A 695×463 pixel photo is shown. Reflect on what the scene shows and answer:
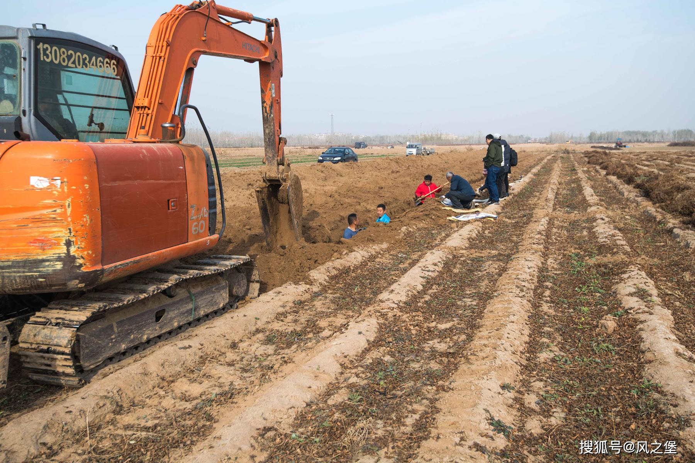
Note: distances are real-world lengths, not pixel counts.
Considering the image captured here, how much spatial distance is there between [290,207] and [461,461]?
5.61 meters

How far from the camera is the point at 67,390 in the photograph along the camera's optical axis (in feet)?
14.2

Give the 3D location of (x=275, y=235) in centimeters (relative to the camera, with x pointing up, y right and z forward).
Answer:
(-6, -122, 871)

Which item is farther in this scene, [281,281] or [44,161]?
[281,281]

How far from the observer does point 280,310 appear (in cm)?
651

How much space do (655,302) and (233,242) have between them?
671 centimetres

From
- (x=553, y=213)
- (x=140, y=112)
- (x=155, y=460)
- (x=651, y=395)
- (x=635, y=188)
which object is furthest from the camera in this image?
(x=635, y=188)

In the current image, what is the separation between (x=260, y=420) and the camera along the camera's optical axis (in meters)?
3.88

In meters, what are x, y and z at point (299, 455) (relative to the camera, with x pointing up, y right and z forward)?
(-1.54, -0.33, 3.50)

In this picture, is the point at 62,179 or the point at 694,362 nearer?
the point at 62,179

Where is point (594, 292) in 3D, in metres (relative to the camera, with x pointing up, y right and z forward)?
(-0.84, 3.40, 7.04)

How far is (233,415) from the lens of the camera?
4.01 meters

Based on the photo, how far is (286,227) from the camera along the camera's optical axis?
8688 mm

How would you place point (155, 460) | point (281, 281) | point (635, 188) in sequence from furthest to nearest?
point (635, 188)
point (281, 281)
point (155, 460)

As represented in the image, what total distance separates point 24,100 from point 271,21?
4.36 metres

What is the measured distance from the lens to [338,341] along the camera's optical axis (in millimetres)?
5355

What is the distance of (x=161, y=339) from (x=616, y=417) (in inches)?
168

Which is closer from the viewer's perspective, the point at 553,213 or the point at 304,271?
the point at 304,271

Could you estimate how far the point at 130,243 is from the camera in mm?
4617

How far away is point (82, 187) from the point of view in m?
4.07

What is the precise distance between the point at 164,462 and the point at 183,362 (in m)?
1.57

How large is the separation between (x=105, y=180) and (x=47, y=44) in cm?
161

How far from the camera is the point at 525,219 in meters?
13.2
